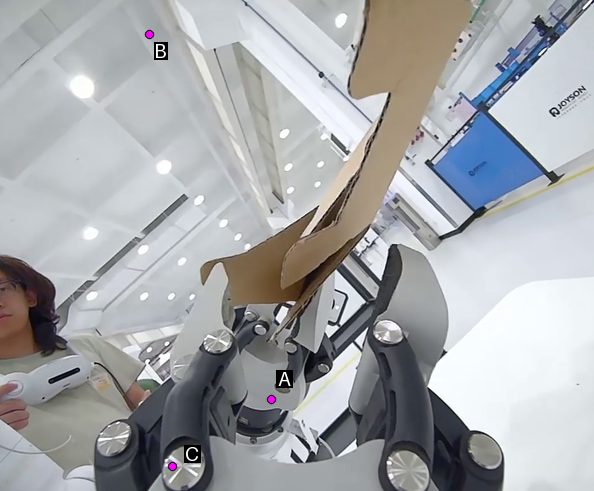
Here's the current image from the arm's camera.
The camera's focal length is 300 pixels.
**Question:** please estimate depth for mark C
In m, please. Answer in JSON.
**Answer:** {"value_m": 0.055}

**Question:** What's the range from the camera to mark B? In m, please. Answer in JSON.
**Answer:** {"value_m": 3.186}

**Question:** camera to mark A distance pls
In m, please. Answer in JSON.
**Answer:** {"value_m": 0.194}

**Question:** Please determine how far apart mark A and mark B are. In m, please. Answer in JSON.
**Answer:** {"value_m": 4.058}

